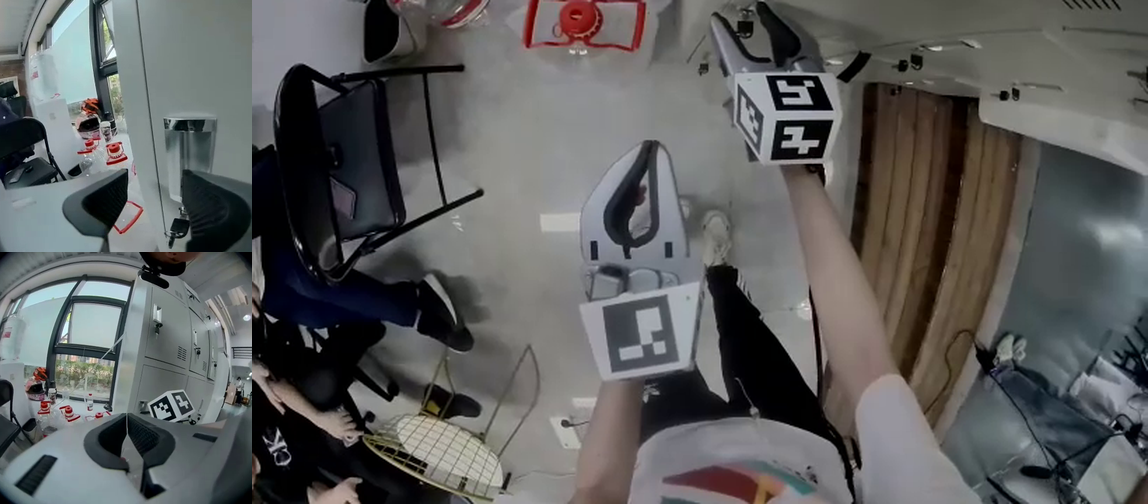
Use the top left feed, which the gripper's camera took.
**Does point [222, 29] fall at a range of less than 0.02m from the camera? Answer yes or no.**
No.

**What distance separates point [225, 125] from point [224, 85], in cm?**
3.0cm.

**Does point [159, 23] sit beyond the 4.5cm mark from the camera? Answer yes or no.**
Yes.

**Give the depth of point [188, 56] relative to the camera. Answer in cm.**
6.6cm.

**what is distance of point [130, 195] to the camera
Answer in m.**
0.382m.

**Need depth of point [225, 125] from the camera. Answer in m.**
0.064m.

